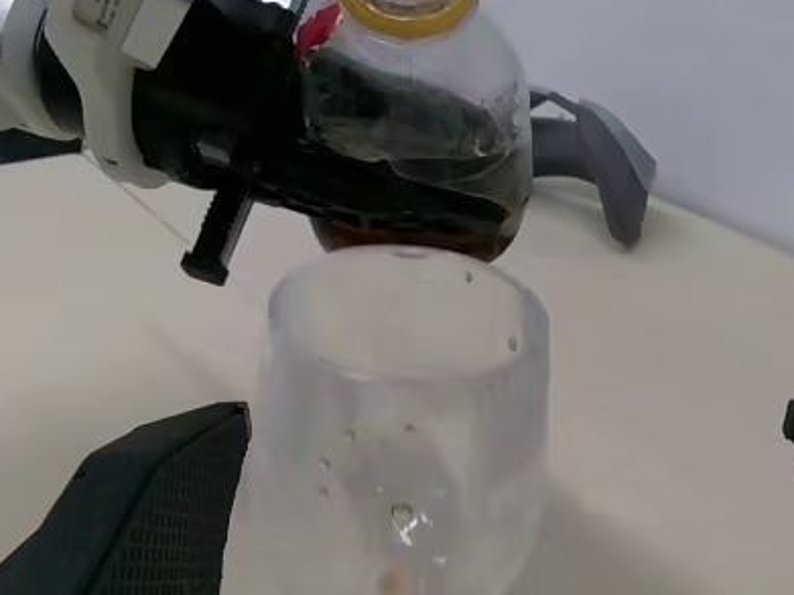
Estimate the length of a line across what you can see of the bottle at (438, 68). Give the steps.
Actual span: about 5.7 cm
Opposite edges: (304, 77), (519, 64)
Apparent span = sqrt((519 - 304)^2 + (77 - 64)^2) = 215 px
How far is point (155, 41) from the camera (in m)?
0.188
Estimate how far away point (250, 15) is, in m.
0.211
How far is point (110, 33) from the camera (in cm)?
18.5
